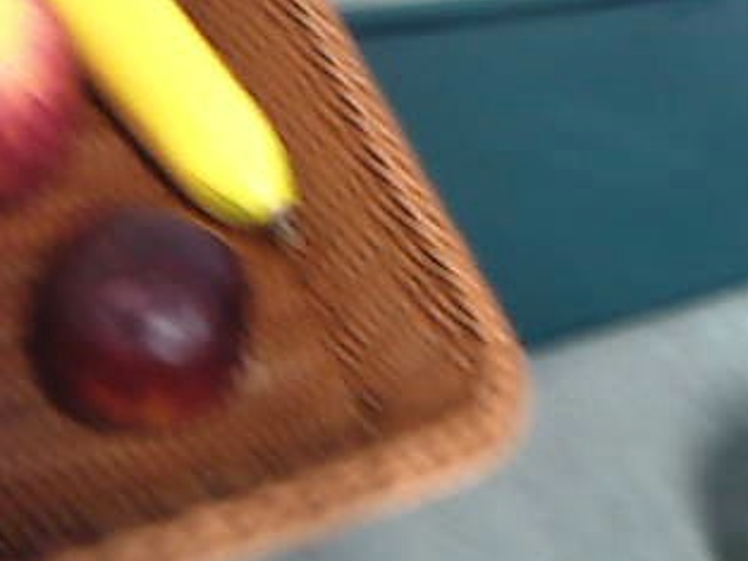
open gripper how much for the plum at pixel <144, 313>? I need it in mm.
58 mm
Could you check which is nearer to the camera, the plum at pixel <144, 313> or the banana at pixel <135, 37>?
The plum
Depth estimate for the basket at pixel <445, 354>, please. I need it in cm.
34 cm
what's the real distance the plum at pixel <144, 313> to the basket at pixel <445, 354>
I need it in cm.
9 cm
